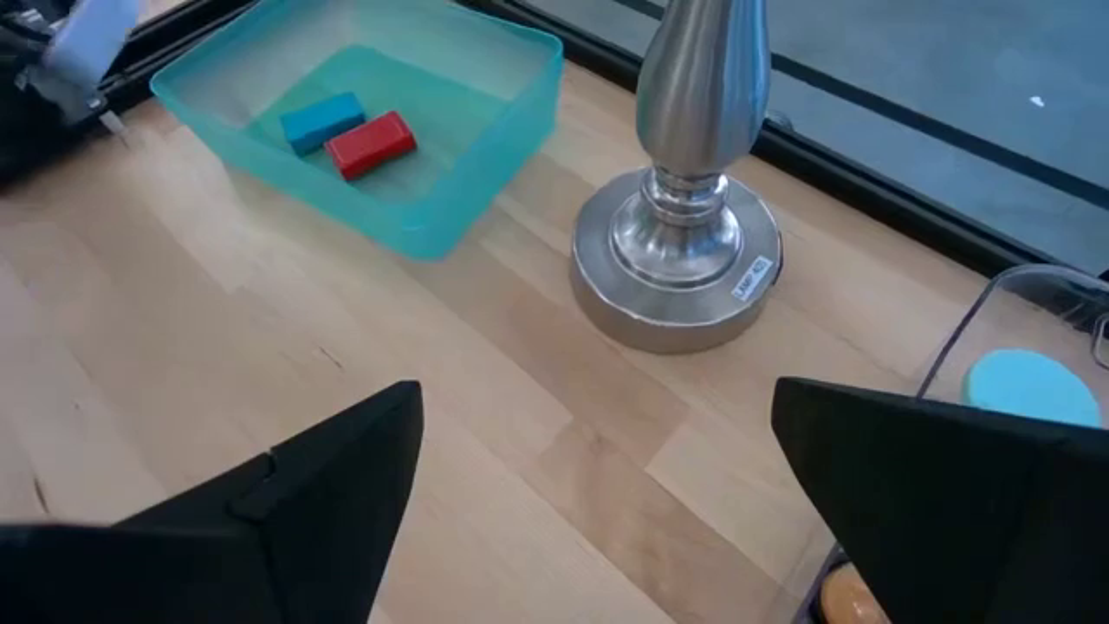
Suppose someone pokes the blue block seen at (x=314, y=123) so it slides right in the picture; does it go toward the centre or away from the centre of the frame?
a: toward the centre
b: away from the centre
a

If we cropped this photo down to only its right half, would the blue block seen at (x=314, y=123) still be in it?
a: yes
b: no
b

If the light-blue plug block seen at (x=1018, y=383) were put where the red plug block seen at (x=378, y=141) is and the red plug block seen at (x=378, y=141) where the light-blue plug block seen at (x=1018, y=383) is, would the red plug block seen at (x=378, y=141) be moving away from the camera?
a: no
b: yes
a

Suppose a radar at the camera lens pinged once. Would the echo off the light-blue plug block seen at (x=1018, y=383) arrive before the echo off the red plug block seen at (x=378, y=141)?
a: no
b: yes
b

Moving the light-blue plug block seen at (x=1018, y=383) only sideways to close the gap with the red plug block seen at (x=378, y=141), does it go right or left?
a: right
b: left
b

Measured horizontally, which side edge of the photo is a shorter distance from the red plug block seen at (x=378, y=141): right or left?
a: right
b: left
b

